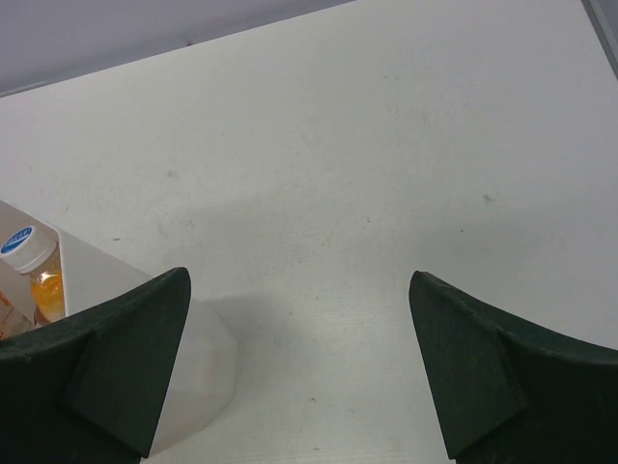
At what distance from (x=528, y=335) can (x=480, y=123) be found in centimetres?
46.9

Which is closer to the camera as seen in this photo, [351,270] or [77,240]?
[77,240]

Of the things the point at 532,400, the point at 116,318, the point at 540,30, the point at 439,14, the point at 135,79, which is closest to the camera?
the point at 532,400

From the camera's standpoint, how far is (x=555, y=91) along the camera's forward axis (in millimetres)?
477

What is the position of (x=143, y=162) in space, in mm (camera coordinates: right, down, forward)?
(-262, -109, 606)

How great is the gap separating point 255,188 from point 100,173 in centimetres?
28.2

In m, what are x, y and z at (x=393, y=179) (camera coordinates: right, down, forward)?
(0.111, -0.066, 0.491)

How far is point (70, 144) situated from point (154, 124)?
6.65 inches

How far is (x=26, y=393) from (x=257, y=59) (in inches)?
25.21

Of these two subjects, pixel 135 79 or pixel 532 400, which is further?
pixel 135 79

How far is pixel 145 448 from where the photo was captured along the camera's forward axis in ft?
0.353

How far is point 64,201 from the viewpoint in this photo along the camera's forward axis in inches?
24.46

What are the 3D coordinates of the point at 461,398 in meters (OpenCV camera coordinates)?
(0.042, 0.045, 0.102)

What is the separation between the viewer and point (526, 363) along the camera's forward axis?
73mm

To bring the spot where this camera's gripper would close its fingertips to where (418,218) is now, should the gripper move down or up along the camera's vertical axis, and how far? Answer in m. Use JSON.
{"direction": "up", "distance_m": 0.033}

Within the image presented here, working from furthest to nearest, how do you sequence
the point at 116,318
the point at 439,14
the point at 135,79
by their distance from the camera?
1. the point at 135,79
2. the point at 439,14
3. the point at 116,318

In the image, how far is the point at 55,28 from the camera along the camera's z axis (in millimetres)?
654

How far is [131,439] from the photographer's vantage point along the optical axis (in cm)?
9.9

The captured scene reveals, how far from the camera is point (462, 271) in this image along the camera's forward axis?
432mm

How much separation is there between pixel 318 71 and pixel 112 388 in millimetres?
572

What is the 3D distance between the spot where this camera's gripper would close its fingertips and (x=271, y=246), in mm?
355

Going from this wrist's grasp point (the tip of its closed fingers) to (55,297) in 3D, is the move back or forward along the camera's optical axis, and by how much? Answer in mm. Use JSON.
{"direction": "forward", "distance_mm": 119}

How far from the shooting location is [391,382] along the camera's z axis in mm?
412

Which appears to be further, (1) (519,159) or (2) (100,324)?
(1) (519,159)

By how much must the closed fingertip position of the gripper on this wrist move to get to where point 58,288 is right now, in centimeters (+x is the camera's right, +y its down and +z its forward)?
(-17.4, 2.2, 11.9)

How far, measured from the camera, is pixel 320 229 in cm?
49.3

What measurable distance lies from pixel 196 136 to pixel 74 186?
22.7 cm
